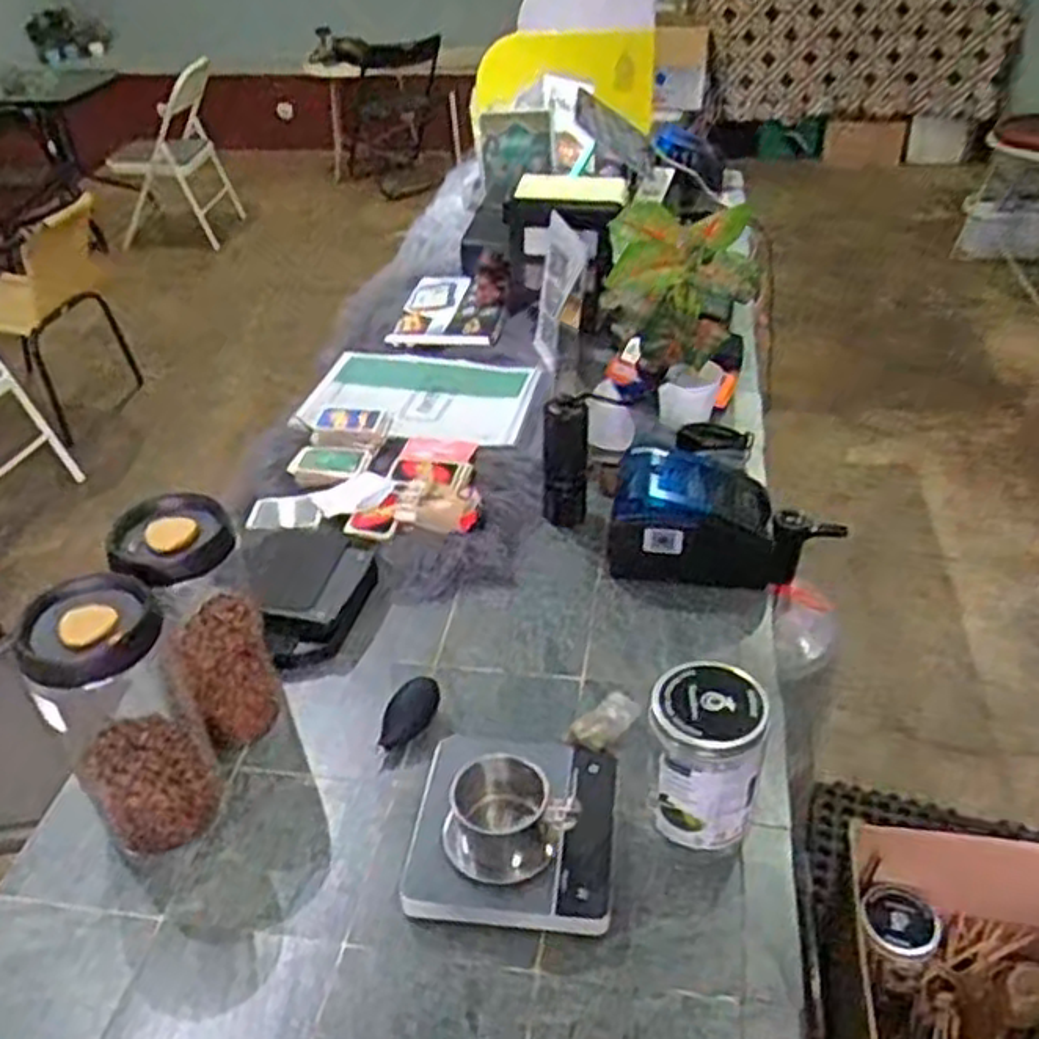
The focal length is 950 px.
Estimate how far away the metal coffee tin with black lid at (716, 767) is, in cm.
76.2
